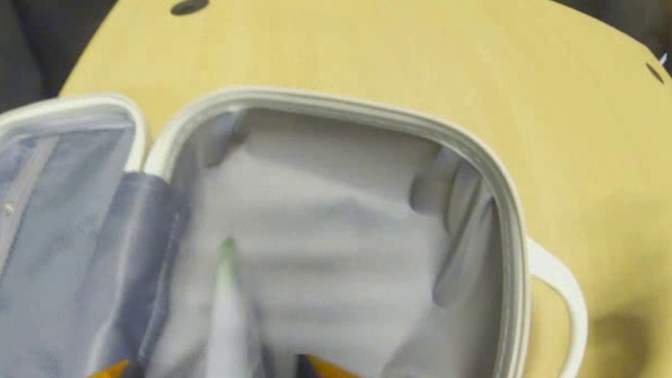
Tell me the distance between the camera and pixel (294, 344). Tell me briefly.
Roughly 195 mm.

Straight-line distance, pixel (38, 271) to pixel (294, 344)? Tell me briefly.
192 mm

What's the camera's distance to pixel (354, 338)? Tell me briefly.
Close to 201 mm.

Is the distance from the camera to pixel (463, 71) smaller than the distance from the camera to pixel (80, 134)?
No

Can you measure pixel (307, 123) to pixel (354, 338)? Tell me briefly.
Roughly 158 mm in a straight line.

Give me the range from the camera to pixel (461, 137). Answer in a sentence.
I'd estimate 224 mm.

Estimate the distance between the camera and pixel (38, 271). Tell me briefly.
Around 178 mm.

